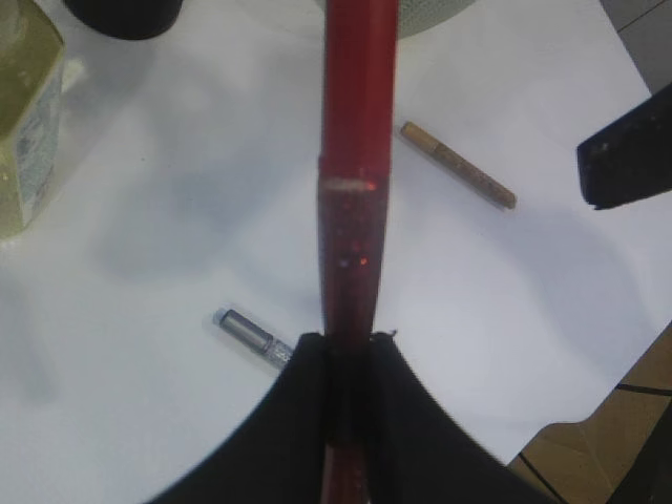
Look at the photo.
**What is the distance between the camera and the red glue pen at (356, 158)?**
91 mm.

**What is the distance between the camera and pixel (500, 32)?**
540 mm.

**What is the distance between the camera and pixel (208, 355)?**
305 mm.

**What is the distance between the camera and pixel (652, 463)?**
465 mm.

